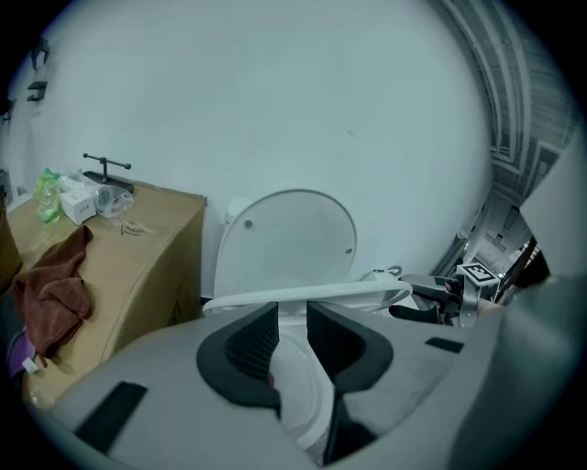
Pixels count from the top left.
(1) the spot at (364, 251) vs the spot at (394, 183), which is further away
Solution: the spot at (364, 251)
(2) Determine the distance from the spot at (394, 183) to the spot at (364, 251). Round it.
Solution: 40cm
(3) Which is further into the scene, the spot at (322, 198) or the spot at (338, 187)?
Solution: the spot at (338, 187)
